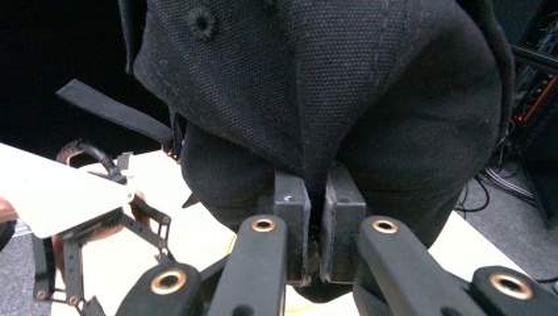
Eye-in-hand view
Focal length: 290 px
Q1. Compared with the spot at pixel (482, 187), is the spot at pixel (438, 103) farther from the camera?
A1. Nope.

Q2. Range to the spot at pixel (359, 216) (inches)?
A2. 3.0 in.

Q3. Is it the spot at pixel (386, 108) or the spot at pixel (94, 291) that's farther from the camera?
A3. The spot at pixel (94, 291).

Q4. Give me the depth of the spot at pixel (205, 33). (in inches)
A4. 3.0 in.

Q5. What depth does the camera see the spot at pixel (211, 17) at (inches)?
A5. 2.9 in.

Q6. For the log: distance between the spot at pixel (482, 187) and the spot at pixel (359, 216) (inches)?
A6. 72.4 in.

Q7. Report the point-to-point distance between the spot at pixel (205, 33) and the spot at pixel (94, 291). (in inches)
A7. 16.2 in.

